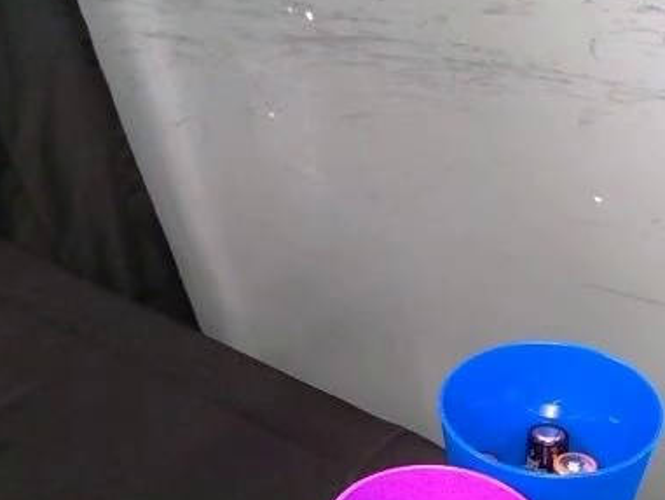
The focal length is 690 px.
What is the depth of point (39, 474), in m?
0.448
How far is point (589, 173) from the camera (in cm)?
60.1
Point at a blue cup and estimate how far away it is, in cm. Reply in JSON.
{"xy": [512, 387], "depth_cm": 23.9}
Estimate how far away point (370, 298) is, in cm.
87.5
